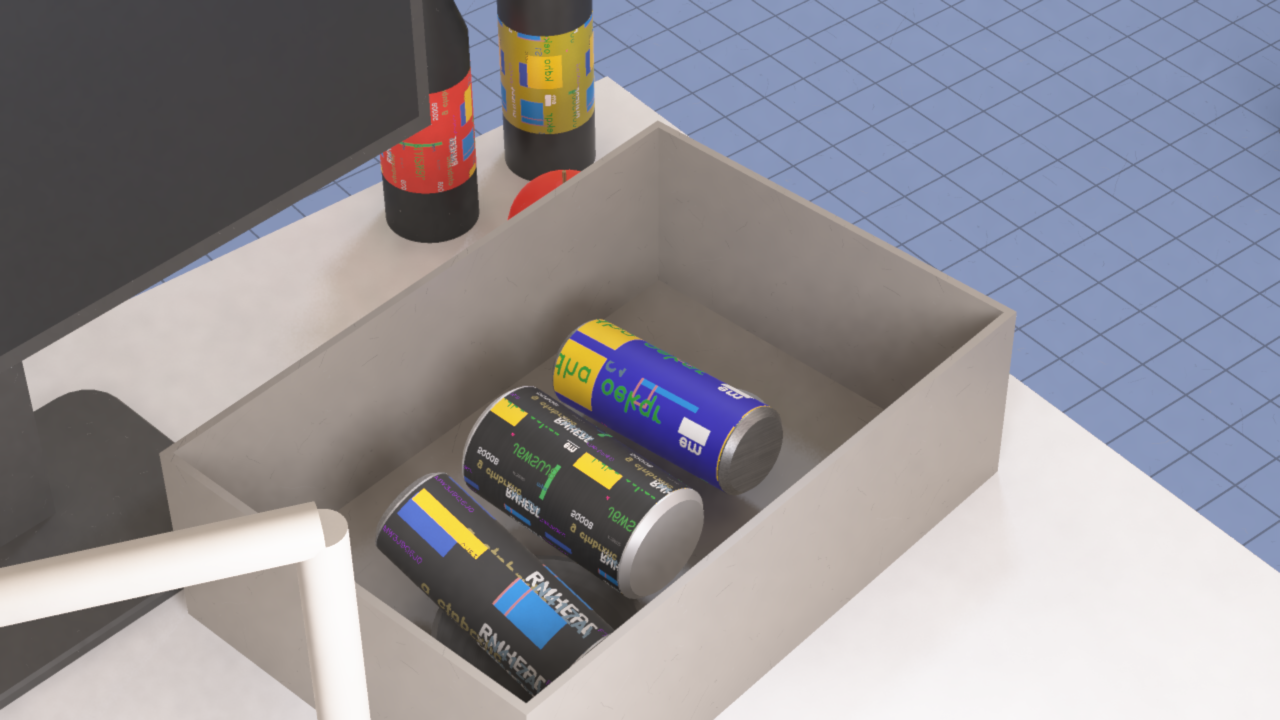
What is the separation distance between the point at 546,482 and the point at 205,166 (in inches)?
9.85

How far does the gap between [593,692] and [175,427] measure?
1.291 ft

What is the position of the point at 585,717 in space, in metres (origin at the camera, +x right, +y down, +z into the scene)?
(-0.026, 0.170, 1.229)

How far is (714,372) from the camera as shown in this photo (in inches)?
60.36

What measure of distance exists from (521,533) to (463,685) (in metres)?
0.229

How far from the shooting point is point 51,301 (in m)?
1.344

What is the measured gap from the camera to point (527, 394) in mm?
1384

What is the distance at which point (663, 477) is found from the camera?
1.343 metres

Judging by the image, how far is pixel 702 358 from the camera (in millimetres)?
1543

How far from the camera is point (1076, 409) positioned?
2396mm

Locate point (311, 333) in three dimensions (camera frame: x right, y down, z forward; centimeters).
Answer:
(-19.9, -1.6, 156.6)

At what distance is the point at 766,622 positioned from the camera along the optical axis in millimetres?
1333

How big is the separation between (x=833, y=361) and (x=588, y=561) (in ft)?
0.812

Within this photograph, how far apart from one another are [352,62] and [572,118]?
0.816 ft

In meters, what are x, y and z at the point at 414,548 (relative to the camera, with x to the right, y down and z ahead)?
(-0.116, 0.097, 1.325)

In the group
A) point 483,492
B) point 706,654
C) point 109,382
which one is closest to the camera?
point 706,654

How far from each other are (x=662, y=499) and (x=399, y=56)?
310 mm

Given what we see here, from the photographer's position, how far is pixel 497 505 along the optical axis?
1382mm

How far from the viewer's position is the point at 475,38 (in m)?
2.850

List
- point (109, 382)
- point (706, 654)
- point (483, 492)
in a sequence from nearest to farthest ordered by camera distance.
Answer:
point (706, 654)
point (483, 492)
point (109, 382)

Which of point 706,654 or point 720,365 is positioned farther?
point 720,365
